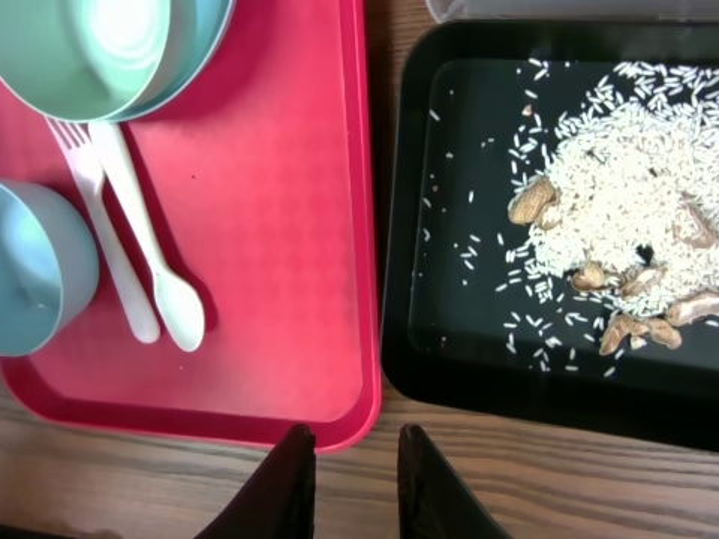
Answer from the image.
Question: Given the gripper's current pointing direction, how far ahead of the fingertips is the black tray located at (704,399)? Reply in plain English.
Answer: Along where the gripper points, the separation between its tips and the black tray located at (704,399) is 136 millimetres.

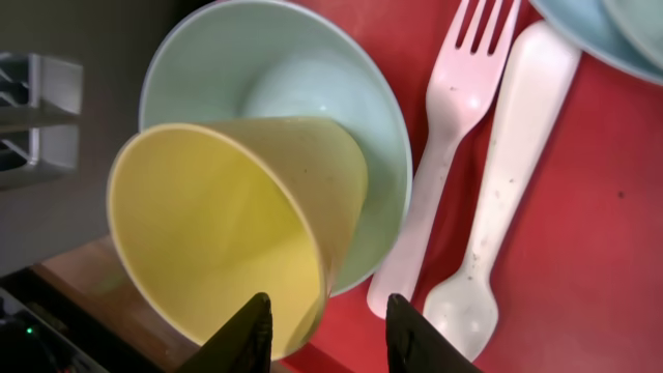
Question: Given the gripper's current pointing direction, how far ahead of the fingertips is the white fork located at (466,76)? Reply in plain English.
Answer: Along where the gripper points, the separation between its tips and the white fork located at (466,76) is 65 millimetres.

